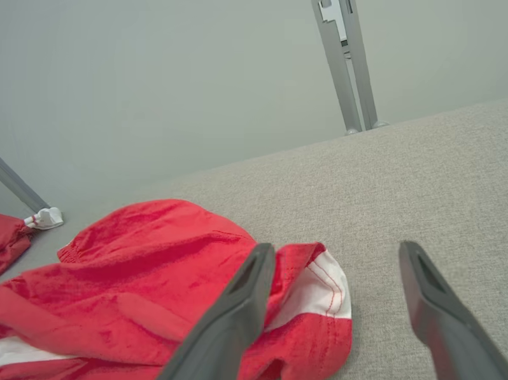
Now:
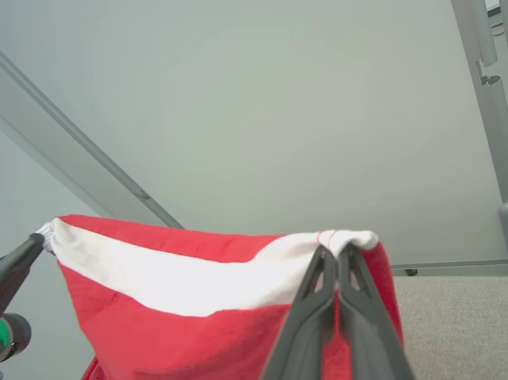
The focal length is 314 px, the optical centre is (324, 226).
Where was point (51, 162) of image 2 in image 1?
out of view
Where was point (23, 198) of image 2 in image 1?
out of view
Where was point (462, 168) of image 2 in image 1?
[315, 97]
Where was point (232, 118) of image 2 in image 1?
[106, 47]
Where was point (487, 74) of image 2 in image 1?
[326, 18]
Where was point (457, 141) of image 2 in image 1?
[309, 72]
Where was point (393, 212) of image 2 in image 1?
[265, 145]
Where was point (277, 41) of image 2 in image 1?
out of view
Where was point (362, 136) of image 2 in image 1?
[234, 67]
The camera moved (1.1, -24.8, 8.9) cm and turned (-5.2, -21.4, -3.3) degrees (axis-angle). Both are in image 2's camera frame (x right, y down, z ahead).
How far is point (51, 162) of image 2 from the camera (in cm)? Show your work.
In image 1: out of view, so can't triangulate
Depth by eye: about 83.1 cm
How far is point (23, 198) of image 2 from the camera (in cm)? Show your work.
In image 1: out of view, so can't triangulate
Depth by eye: about 75.9 cm
